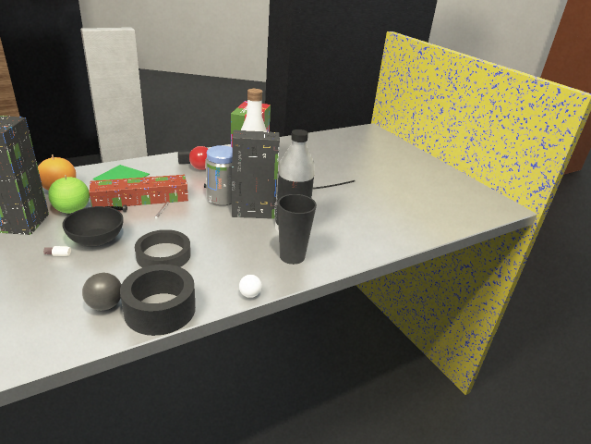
Camera-to-plug at pixel (57, 251) range? Measure in inches. Reply in plain English. The estimated depth of the plug at pixel (57, 251) from the camera is 31.6in.
What depth would a depth sensor at the camera report for the box at pixel (254, 173)? Measure in inches. Reply in plain English. The box at pixel (254, 173) sits 35.8in from the camera.
What's the range from the camera to the bowl at pixel (93, 225)? Measure in inches. Reply in plain English. The bowl at pixel (93, 225) sits 34.8in from the camera.
distance camera the ball at pixel (102, 291)
Measure in inches. Reply in plain English. In this image, the depth of the ball at pixel (102, 291) is roughly 26.7in.
Can you tell how far the point at (402, 58) is from the camera? Measure in inches. Reply in plain English. Measured from the camera, the point at (402, 58) is 52.7in away.
what depth is the point at (445, 368) at
Measure in inches. Reply in plain English. The camera is separated from the point at (445, 368) by 57.5in.
Which lies at the greater depth: the point at (134, 310) or the point at (565, 260)? Reply in plain English. Between the point at (134, 310) and the point at (565, 260), the one lying at greater depth is the point at (565, 260).
